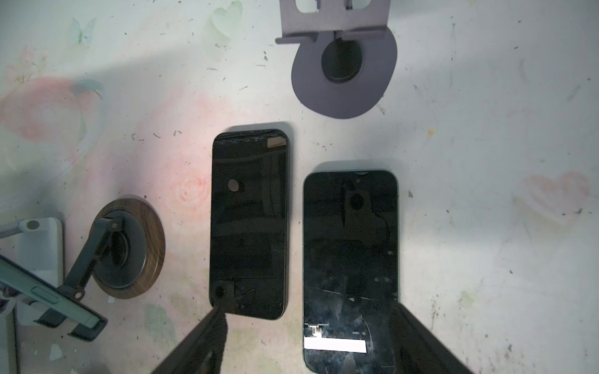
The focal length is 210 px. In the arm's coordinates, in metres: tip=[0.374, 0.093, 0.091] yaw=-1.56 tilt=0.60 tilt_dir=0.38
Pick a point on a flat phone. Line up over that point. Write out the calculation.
Flat phone: at (350, 246)
Going straight down, the gripper lands at: (325, 272)
Offset right in the picture: about 0.020 m
Offset up in the picture: about 0.020 m
Picture right, in the arm's axes = (cos(yaw), sin(yaw)) = (cos(-1.56), sin(-1.56)) = (0.011, -1.000)
Picture up, in the arm's axes = (-sin(yaw), cos(yaw)) = (1.000, 0.011)
Move = offset right * picture right + offset up * picture up = 0.020 * (0.011, -1.000) + 0.020 * (1.000, 0.011) = (0.020, -0.020) m
Target = tip + move = (0.374, 0.093) + (0.020, -0.020) = (0.394, 0.073) m
Length of the move = sqrt(0.020^2 + (-0.020)^2) = 0.028 m
Lined up before moving (within 0.02 m)? 0.028 >= 0.02, so no
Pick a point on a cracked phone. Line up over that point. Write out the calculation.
Cracked phone: at (248, 223)
Going straight down, the gripper lands at: (325, 272)
Offset right in the picture: about -0.066 m
Offset up in the picture: about 0.034 m
Picture right, in the arm's axes = (cos(yaw), sin(yaw)) = (cos(-1.56), sin(-1.56)) = (0.011, -1.000)
Picture up, in the arm's axes = (-sin(yaw), cos(yaw)) = (1.000, 0.011)
Move = offset right * picture right + offset up * picture up = -0.066 * (0.011, -1.000) + 0.034 * (1.000, 0.011) = (0.033, 0.066) m
Target = tip + move = (0.374, 0.093) + (0.033, 0.066) = (0.407, 0.159) m
Length of the move = sqrt(0.033^2 + 0.066^2) = 0.074 m
Lined up before moving (within 0.02 m)? 0.074 >= 0.02, so no
